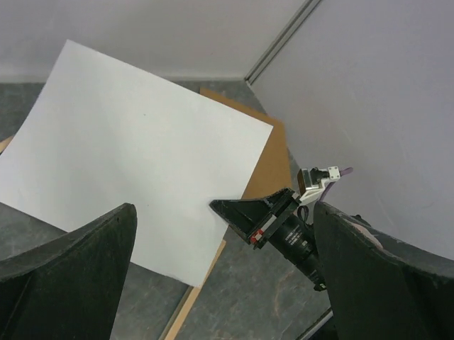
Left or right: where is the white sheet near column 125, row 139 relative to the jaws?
left
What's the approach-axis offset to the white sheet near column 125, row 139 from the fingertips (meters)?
0.285 meters
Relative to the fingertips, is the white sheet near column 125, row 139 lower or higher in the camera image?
higher
